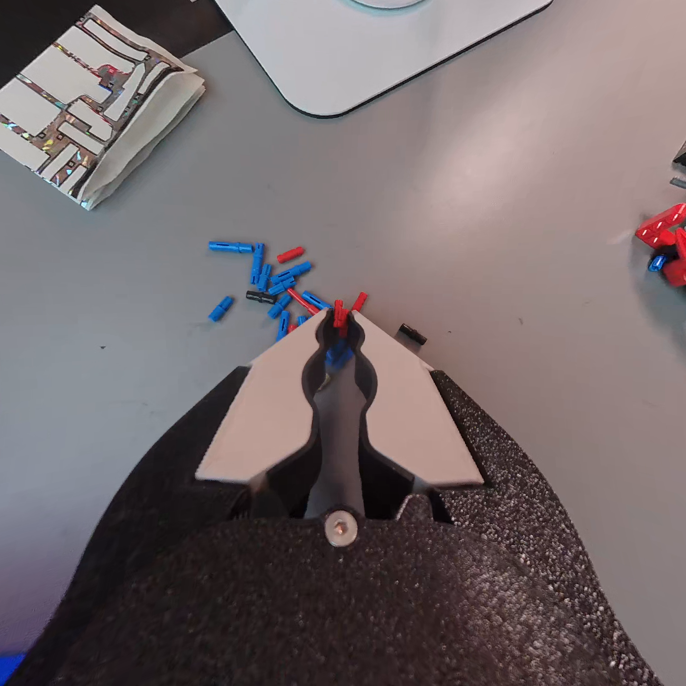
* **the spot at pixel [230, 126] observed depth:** 0.18 metres
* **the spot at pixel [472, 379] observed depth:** 0.16 metres
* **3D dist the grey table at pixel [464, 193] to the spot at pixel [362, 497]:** 0.19 metres
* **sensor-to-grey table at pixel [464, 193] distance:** 0.18 metres
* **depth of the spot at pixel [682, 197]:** 0.19 metres
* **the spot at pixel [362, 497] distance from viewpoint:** 0.15 metres
